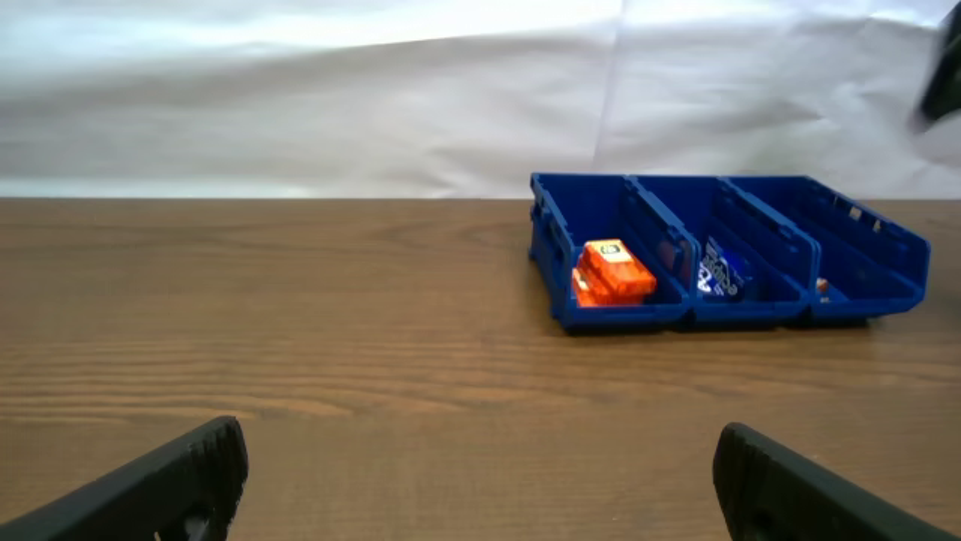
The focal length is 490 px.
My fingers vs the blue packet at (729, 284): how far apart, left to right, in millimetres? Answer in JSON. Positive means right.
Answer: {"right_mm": 203}
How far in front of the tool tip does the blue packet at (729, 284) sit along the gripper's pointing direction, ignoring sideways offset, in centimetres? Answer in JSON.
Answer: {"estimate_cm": 31.1}
